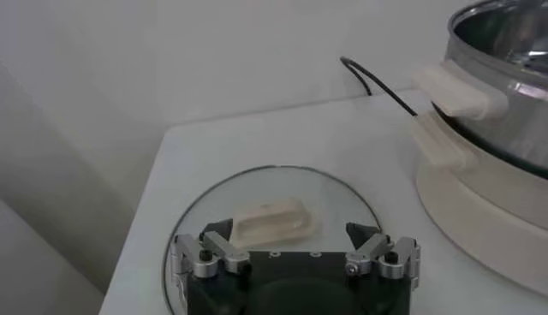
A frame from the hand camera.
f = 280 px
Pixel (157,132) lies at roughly 607 millimetres from the camera.
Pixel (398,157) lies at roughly 450 millimetres from the camera.
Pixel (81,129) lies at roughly 584 millimetres from the camera.
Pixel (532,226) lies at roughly 246 millimetres from the camera.
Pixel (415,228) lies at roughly 349 millimetres from the camera.
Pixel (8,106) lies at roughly 537 millimetres from the camera.
